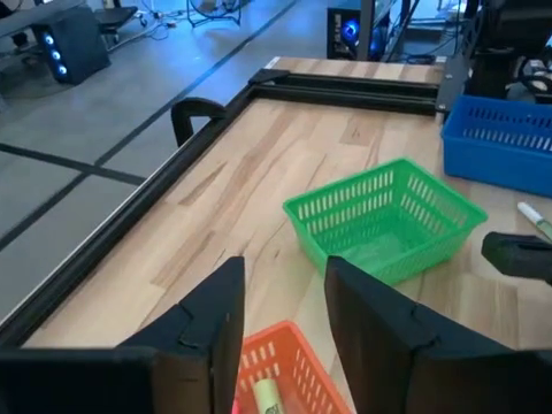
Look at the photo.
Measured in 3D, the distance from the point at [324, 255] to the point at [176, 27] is 4.40 metres.
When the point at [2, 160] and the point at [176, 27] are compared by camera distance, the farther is the point at [176, 27].
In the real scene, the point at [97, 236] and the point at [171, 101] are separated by 2.45 metres, point to point.
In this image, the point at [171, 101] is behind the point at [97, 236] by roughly 2.25 metres.
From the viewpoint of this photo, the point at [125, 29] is 3.99 metres away.
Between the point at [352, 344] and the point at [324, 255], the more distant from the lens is the point at [324, 255].
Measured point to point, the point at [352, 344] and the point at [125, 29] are 4.68 metres apart.
